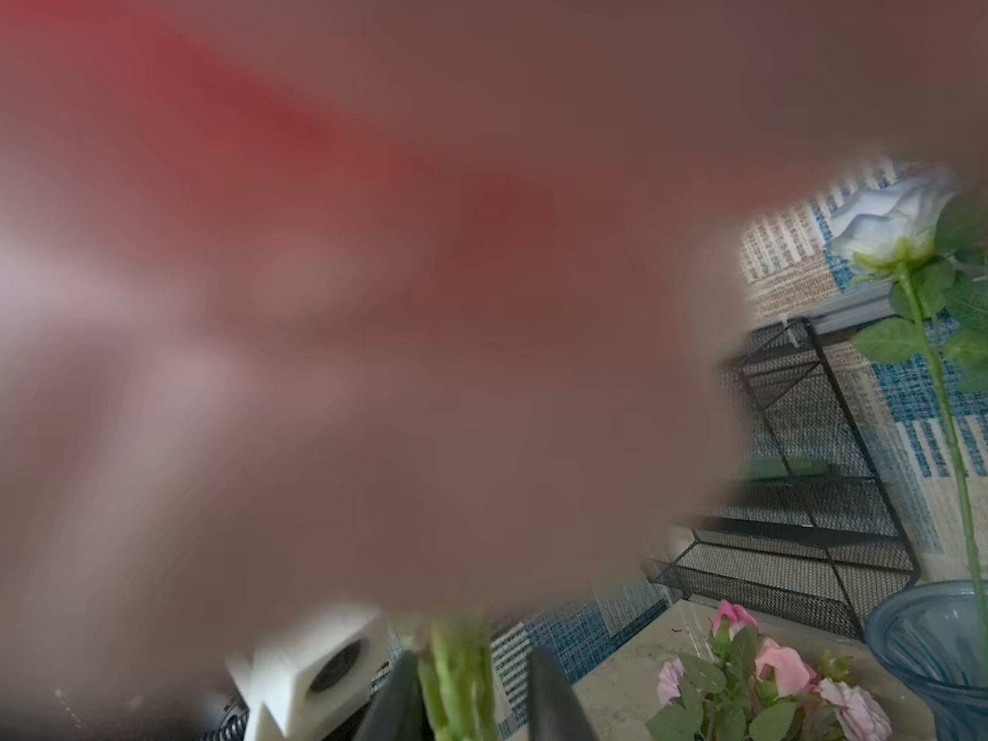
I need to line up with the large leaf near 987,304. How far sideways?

324 millimetres right

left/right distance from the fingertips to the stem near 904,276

312 millimetres right

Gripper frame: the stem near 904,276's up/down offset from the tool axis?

4 millimetres up

